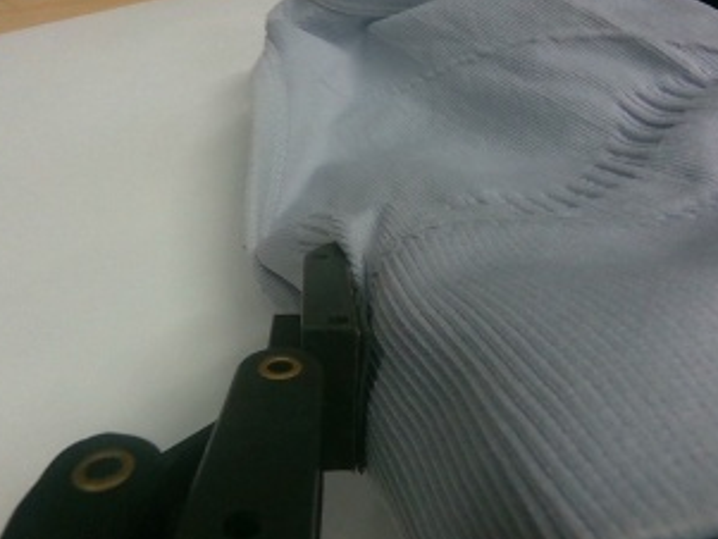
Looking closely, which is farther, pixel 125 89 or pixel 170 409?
pixel 125 89

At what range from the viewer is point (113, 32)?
0.282 m

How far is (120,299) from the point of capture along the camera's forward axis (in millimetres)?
172

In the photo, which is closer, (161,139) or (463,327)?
(463,327)

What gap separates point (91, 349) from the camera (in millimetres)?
159

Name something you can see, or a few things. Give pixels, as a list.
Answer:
- ribbed cloth (585, 280)

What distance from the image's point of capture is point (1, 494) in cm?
12.9

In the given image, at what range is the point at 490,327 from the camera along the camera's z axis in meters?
0.078

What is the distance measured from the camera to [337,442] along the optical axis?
8.1 centimetres

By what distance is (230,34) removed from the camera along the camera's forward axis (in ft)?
0.959

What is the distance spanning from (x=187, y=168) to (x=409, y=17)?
108mm

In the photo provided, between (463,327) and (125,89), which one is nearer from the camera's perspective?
(463,327)

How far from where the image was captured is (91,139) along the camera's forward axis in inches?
8.72

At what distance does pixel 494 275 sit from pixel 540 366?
23 millimetres

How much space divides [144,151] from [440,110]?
0.127 meters

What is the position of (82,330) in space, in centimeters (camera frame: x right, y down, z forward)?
(-9.1, 2.0, 16.2)

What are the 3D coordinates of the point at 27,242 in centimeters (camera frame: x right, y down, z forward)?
(-12.3, -1.0, 18.2)

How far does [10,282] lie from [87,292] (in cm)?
2.7
